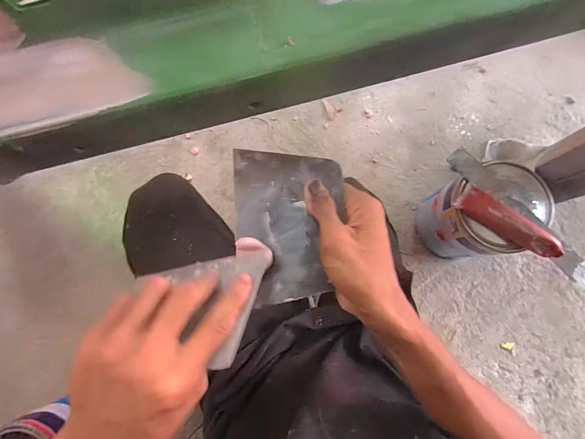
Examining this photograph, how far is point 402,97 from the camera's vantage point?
82.9 centimetres

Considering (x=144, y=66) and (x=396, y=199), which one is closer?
(x=144, y=66)

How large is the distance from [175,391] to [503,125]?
93.9 cm

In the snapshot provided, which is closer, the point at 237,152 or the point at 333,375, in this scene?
the point at 237,152

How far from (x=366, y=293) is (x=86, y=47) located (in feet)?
0.892

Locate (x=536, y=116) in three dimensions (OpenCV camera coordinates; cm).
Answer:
(62.1, -26.2, 82.2)

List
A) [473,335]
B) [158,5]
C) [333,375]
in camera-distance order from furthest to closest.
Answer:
[473,335], [333,375], [158,5]

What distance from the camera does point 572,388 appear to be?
2.483 ft

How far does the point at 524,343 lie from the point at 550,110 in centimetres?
58.1

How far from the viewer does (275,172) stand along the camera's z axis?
0.292m

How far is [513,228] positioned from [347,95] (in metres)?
0.508

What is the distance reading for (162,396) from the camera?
187 mm

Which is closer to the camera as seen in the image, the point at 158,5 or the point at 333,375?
the point at 158,5

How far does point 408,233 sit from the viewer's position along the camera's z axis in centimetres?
77.6

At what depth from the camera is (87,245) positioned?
31.38 inches

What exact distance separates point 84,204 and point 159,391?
2.594 ft

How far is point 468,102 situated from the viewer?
82.6 centimetres

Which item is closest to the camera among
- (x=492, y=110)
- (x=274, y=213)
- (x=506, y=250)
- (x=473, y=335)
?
(x=274, y=213)

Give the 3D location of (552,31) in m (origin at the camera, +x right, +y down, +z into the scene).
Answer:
(0.211, -0.152, 0.262)

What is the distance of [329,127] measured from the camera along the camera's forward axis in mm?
819

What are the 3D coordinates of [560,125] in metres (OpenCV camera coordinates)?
(0.674, -0.237, 0.811)

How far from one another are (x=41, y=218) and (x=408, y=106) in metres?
0.981

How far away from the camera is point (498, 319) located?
0.756m
